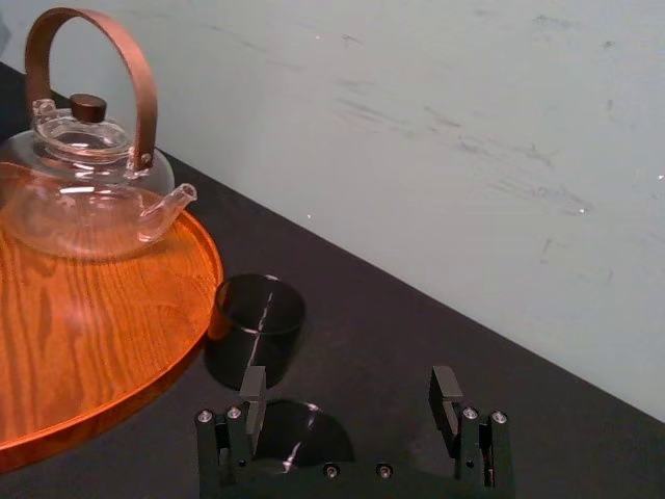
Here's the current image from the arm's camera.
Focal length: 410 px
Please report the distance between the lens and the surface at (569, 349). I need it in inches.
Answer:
17.1 in.
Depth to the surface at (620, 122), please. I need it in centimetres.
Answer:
34.9 cm.
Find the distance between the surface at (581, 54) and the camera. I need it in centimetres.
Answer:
34.5 cm.
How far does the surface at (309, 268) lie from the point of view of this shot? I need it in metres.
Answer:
0.449 m.
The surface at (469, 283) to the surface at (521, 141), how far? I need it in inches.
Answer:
6.3 in.
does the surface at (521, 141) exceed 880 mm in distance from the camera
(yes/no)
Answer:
No.
